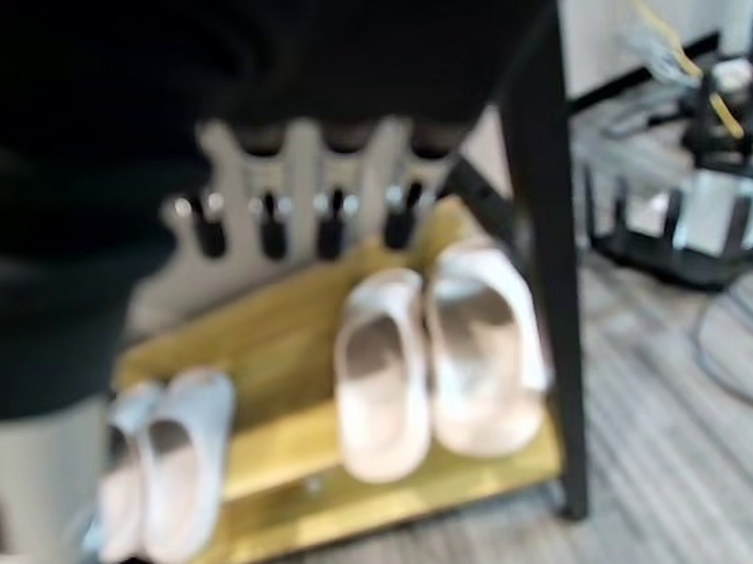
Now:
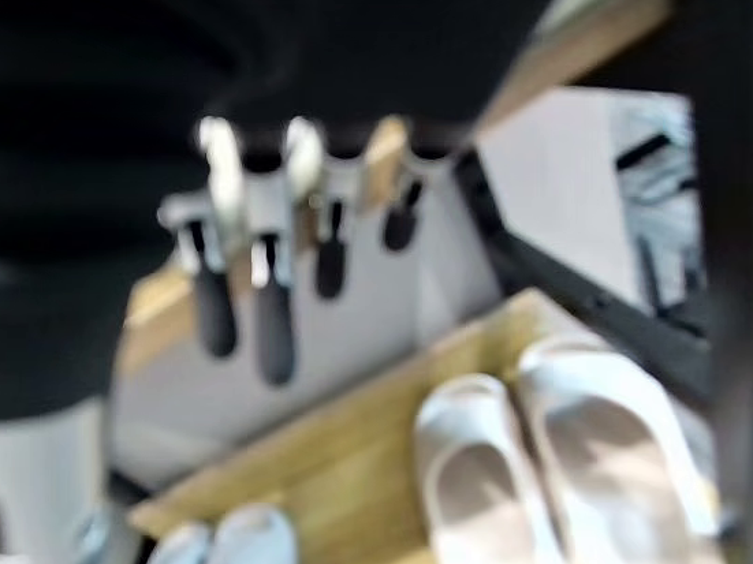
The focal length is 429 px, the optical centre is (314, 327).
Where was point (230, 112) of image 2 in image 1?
on the gripper
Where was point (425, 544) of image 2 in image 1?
[331, 394]
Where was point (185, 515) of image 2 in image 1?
[142, 374]
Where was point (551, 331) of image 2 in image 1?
[463, 236]
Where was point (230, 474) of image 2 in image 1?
[182, 342]
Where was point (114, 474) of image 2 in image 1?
hidden
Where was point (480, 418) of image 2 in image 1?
[388, 297]
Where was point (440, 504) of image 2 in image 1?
[347, 364]
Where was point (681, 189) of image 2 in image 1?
[649, 125]
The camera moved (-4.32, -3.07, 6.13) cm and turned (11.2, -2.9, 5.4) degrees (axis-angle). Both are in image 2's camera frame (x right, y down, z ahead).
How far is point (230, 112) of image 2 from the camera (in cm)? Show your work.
In image 1: it moves with the camera, so can't triangulate
Depth by eye ≈ 8.0 cm
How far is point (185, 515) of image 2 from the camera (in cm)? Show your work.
In image 1: (142, 374)
Lens distortion: small
With the camera's turn undone = (142, 374) rotated by (-11.2, 2.9, -5.4) degrees = (169, 476)
Parallax in y = 476 - 515 = -39 px
Pixels from centre = 476 - 327 = 149 px
Depth = (focal length * move down - pixels from centre * move ahead) / parallax = (429 * (-3.07) - 149 * 6.13) / (-39) = (-1317.03 - 913.37) / (-39) = -2230.4 / (-39) = 57.2 cm
